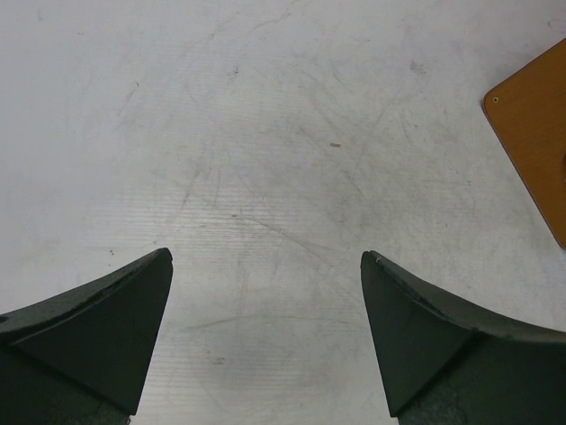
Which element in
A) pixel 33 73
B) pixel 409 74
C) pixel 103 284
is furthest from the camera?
pixel 409 74

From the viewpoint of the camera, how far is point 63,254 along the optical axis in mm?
307

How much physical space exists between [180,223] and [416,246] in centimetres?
22.9

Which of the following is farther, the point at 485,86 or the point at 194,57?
the point at 485,86

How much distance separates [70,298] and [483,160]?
399 millimetres

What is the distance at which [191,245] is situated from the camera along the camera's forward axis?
323 millimetres

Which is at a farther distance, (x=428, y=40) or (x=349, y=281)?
(x=428, y=40)

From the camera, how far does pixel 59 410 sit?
2.99 inches

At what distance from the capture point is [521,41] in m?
0.41

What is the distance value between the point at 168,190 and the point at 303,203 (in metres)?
0.13

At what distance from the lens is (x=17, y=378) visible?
0.06 meters

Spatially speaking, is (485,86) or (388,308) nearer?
(388,308)

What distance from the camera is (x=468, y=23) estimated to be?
40.1 cm

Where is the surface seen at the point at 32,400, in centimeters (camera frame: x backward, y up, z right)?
(-6.8, -3.7, -4.9)

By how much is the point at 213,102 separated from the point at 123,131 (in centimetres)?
8.9

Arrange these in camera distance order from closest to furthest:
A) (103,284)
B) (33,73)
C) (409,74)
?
(103,284), (33,73), (409,74)

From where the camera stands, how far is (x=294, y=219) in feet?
1.11

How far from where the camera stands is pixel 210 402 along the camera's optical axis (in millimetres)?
304

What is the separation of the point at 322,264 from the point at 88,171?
233 millimetres

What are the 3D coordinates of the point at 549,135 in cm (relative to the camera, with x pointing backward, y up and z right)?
(-32.8, 7.1, 24.8)

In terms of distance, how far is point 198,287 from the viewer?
1.043 ft

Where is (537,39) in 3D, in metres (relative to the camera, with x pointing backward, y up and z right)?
(-0.410, 0.200, 0.294)

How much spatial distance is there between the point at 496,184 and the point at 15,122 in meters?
0.48
